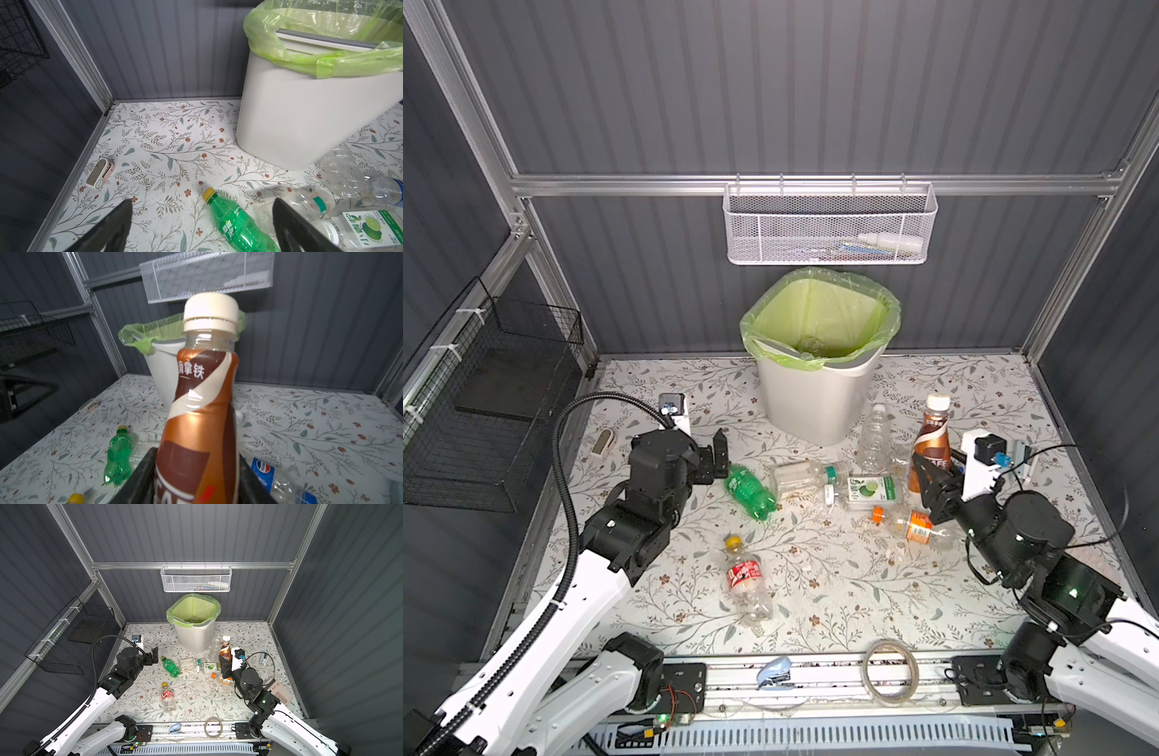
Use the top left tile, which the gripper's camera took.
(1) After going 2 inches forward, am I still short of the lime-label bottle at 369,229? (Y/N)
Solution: Y
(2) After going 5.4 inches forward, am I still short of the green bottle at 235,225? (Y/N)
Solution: N
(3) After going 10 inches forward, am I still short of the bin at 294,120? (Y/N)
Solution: N
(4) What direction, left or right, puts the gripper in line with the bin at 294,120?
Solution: Right, judging by the image.
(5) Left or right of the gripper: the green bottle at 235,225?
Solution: The green bottle at 235,225? right.
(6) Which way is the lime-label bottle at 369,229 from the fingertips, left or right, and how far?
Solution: It comes to 31.5 centimeters right.
